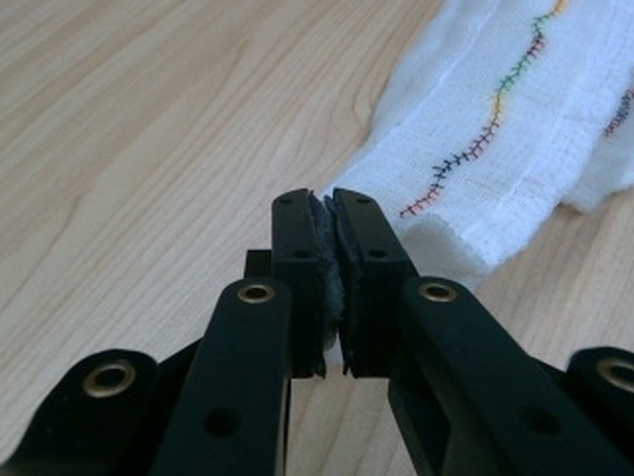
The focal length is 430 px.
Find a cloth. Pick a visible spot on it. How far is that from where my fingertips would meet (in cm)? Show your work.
Where the fingertips would meet: at (329, 245), depth ~ 11.2 cm
Cloth: at (514, 74), depth ~ 15.0 cm
Forward = object depth - fingertip depth = 15.0 - 11.2 = 3.8 cm
Right of the fingertips ~ 6.9 cm
Down from the fingertips ~ -6.0 cm
Straight-line distance = sqrt(forward**2 + right**2 + down**2) = sqrt(3.8**2 + 6.9**2 + (-6.0)**2) = 9.9 cm
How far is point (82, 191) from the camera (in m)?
0.182
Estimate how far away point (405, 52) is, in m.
0.203
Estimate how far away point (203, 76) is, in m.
0.209
